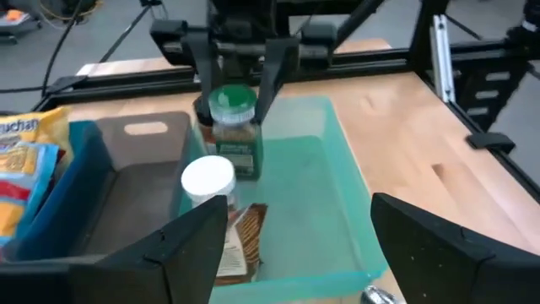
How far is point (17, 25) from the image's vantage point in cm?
316.2

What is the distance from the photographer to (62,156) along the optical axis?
342 millimetres

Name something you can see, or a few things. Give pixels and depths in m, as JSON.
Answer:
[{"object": "white-lidded jar", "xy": [207, 179], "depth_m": 0.228}, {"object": "brown packet", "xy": [239, 245], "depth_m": 0.202}]

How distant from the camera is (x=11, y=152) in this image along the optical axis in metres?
0.305

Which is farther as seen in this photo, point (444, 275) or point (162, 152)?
point (162, 152)

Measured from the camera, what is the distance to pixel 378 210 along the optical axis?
3.95 inches

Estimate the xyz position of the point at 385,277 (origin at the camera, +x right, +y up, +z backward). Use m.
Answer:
(0.111, -0.121, -0.267)

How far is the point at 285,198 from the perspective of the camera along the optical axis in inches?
13.51

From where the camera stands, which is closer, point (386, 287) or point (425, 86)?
point (386, 287)

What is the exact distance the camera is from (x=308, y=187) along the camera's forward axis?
0.353 meters

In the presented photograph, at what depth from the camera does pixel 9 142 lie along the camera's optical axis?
0.332 metres

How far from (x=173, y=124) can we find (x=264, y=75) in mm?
171

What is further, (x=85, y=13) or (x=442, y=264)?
(x=85, y=13)

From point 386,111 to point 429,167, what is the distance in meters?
0.133

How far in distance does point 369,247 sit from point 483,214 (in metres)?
0.146

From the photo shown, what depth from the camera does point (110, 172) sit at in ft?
1.250

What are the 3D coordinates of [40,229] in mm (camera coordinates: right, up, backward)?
(-225, -72, -263)

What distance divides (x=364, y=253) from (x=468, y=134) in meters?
0.262
